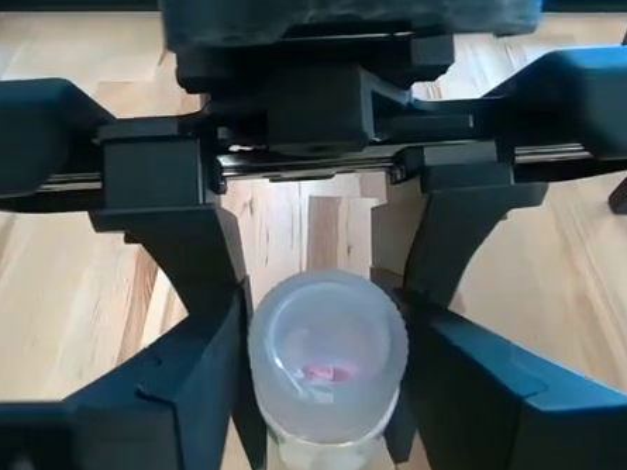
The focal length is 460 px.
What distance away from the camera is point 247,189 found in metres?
0.300

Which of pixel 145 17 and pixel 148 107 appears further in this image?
pixel 145 17

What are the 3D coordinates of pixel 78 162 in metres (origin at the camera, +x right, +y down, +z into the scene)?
(-0.051, -0.016, 0.094)

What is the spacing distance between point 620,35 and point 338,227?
0.318m

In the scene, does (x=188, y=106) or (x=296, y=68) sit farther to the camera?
(x=188, y=106)

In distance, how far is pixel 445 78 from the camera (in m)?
0.369

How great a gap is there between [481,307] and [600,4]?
33.8 cm

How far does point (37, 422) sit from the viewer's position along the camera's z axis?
0.033 m

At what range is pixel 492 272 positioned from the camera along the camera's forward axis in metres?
0.271

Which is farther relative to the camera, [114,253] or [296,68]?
[114,253]

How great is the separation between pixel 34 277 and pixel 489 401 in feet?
0.879

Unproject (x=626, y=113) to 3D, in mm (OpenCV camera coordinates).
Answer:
(67, -26, 102)

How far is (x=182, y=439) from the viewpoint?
0.060 m

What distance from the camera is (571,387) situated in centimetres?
6.5

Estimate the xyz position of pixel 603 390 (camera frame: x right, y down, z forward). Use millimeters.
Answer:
(39, 21, 65)

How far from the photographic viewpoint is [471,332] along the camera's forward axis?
3.28 inches

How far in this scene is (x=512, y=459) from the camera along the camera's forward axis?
0.064 m

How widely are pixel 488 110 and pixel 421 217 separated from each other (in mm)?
32

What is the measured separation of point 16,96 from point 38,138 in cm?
1.0

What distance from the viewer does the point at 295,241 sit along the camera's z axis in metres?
0.278

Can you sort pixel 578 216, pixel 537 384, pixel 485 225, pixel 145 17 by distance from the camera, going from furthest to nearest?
pixel 145 17 > pixel 578 216 > pixel 485 225 > pixel 537 384

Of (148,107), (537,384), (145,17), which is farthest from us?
(145,17)
